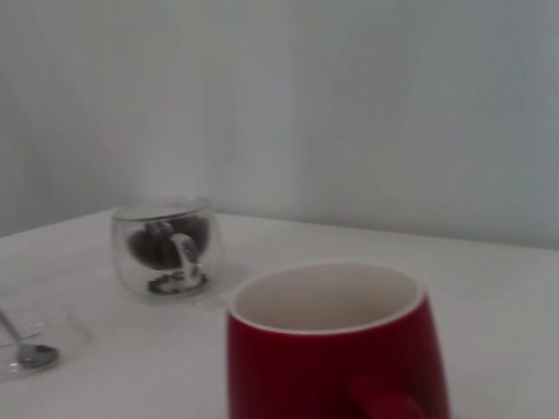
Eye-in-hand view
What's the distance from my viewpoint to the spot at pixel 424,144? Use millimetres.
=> About 585 mm from the camera.
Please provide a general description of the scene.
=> A red mug with a pale interior stands in the foreground on a white surface. Behind it to the left is a clear glass cup with dark contents, and a metal spoon rests on a clear dish at the left edge. A plain, pale wall forms the background.
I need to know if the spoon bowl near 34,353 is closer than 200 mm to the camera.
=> No
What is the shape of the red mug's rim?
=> Round
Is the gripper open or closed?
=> This cannot be determined, as no gripper fingers or jaws are visible in the photo.
